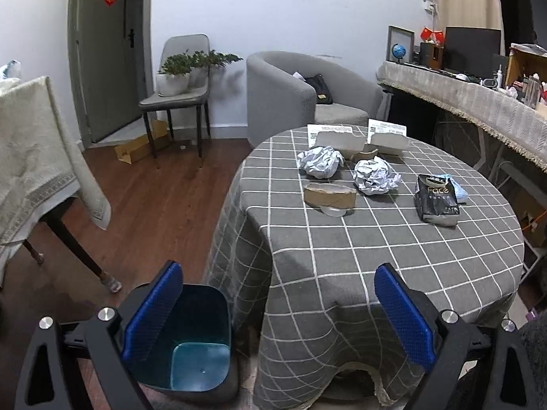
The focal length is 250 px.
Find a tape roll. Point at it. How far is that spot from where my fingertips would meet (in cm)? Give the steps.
Where the fingertips would meet: pixel (277, 258), depth ≈ 13.1 cm
Tape roll: pixel (329, 195), depth ≈ 26.2 cm
Ahead = object depth − fingertip depth = 26.2 − 13.1 = 13.1 cm
Right of the fingertips ≈ 5.7 cm
Down from the fingertips ≈ -3.4 cm
Total distance = √(ahead² + right² + down²) = √(13.1² + 5.7² + (-3.4)²) = 14.7 cm
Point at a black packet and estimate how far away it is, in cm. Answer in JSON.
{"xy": [436, 199], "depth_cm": 26.1}
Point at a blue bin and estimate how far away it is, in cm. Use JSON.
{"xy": [195, 345], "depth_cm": 57.0}
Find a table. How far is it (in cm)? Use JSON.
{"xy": [379, 250], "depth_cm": 22.5}
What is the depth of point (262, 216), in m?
0.264
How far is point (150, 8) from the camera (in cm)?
120.9
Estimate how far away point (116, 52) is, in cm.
177.9
